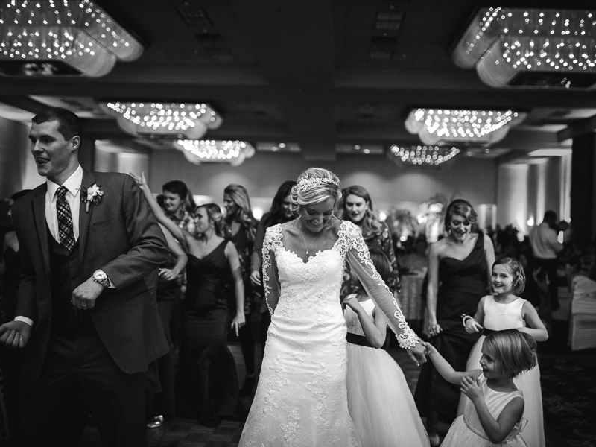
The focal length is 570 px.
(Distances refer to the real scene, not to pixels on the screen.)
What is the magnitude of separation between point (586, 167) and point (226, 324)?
1101 cm

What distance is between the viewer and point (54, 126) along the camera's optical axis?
2.18 meters

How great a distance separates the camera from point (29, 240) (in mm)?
2205

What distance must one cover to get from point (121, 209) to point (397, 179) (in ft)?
60.4

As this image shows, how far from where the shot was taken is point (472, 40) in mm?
6075

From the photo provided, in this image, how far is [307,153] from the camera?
1684 centimetres

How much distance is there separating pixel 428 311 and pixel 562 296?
18.1 feet

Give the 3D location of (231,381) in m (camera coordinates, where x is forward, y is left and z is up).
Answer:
(4.16, 0.49, -1.16)

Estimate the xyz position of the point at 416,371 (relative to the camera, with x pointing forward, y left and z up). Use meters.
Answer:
(5.63, -1.17, -1.47)

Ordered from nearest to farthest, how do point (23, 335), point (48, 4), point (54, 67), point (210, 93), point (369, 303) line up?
point (23, 335) < point (369, 303) < point (48, 4) < point (54, 67) < point (210, 93)

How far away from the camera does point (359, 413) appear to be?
2845 mm

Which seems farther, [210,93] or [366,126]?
[366,126]

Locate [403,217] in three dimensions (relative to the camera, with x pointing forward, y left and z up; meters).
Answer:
(12.63, -2.35, 0.12)

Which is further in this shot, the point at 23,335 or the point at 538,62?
the point at 538,62

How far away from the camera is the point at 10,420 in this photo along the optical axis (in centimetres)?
330

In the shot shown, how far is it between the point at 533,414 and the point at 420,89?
259 inches

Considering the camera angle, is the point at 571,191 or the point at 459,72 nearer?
the point at 459,72

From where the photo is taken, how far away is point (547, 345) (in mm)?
7177

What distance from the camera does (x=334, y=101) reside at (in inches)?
384

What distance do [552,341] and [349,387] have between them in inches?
218

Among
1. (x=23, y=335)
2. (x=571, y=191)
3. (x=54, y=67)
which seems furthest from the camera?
(x=571, y=191)

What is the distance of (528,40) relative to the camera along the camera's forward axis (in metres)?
5.65

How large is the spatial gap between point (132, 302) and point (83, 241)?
0.31 meters
